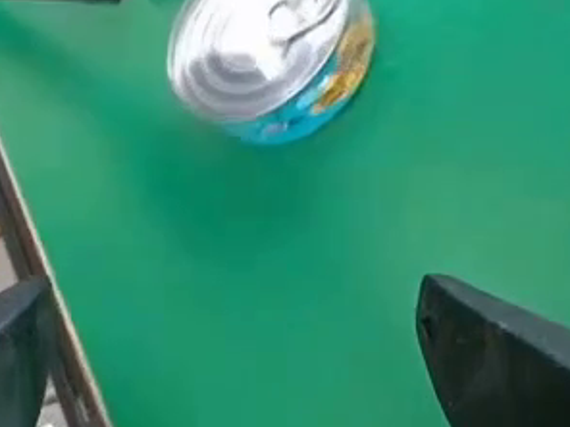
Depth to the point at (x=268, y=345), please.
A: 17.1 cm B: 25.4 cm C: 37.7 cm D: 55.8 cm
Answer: B: 25.4 cm
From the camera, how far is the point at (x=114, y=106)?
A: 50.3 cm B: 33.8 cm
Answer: B: 33.8 cm
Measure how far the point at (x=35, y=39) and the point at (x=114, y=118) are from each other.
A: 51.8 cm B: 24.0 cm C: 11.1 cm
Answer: C: 11.1 cm
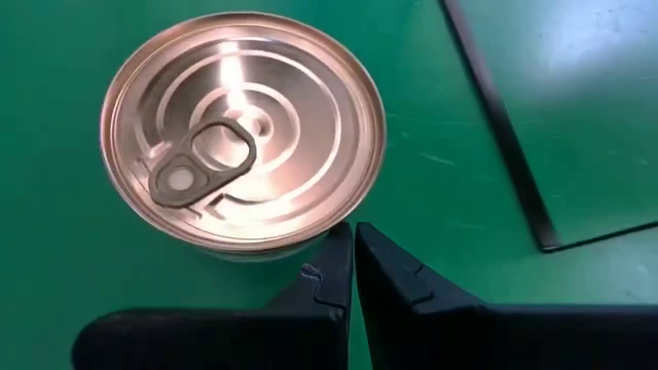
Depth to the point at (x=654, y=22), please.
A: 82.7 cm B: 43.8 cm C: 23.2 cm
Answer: C: 23.2 cm
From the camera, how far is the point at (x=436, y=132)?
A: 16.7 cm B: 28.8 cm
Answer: A: 16.7 cm
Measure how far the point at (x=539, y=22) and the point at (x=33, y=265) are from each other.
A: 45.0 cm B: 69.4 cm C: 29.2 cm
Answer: C: 29.2 cm
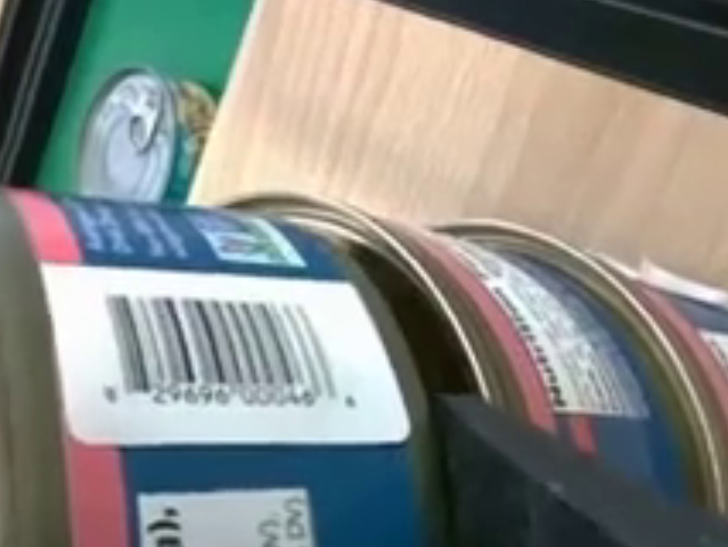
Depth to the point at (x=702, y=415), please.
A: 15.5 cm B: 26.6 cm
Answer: A: 15.5 cm
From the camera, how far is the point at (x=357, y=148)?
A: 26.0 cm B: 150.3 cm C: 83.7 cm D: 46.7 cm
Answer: A: 26.0 cm
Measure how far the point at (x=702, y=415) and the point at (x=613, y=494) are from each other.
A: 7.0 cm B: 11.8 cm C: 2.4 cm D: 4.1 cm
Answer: A: 7.0 cm
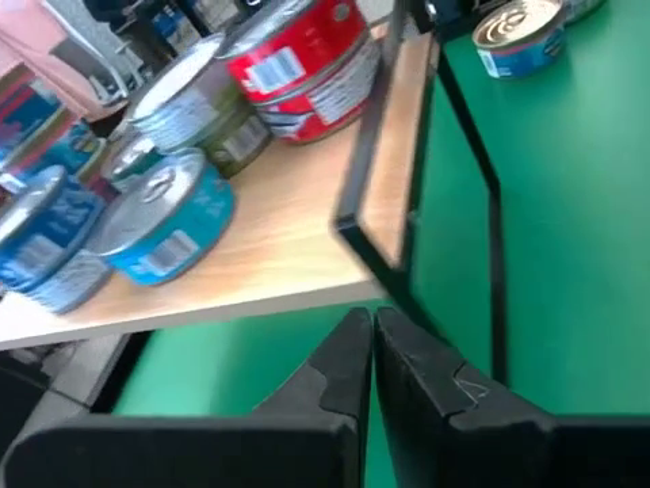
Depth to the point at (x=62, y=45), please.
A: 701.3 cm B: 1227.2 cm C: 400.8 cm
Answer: C: 400.8 cm
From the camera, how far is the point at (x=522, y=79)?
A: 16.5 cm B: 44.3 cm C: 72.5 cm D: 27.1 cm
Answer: B: 44.3 cm
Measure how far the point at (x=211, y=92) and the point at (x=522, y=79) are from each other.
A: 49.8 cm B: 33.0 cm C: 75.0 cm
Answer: B: 33.0 cm
